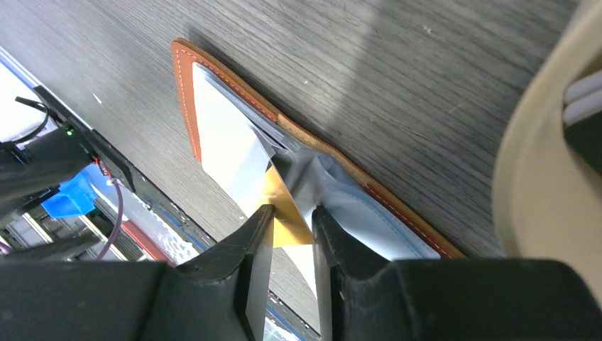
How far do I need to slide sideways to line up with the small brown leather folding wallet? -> Laterally, the small brown leather folding wallet lies away from the gripper tips by 31 millimetres to the left.
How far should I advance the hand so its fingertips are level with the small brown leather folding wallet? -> The approach-axis offset between the TCP and the small brown leather folding wallet is 28 millimetres.
